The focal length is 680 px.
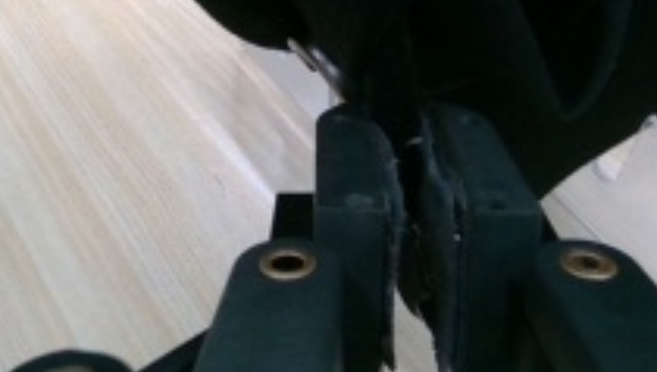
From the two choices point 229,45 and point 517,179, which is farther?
point 229,45

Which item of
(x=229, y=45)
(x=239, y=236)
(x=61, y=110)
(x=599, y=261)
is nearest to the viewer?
(x=599, y=261)

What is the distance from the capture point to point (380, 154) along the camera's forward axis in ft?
0.294

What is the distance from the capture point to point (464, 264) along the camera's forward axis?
7.9cm

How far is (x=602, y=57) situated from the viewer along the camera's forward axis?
0.117 metres

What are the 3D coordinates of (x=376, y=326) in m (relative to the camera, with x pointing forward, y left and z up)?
(0.081, -0.006, -0.016)

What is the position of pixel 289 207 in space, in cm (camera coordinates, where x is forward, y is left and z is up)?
(9.3, 0.5, -0.3)

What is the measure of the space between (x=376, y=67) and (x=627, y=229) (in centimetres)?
19.8

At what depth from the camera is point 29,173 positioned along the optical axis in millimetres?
269

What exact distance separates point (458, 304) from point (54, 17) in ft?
0.949

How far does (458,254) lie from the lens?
7.9 cm

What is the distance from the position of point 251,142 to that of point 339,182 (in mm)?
205

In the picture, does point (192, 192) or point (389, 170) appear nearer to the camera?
point (389, 170)

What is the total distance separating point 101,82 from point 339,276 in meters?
0.251

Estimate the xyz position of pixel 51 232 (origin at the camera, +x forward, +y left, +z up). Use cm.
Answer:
(25.6, 10.2, -1.7)

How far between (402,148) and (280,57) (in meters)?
0.218

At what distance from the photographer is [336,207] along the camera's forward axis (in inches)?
3.05

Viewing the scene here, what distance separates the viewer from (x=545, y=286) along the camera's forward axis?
0.070m

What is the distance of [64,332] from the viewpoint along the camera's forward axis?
236 mm

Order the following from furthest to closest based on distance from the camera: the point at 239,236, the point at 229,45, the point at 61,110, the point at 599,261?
1. the point at 229,45
2. the point at 61,110
3. the point at 239,236
4. the point at 599,261

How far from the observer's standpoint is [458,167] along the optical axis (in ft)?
0.279

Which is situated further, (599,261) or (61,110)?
(61,110)
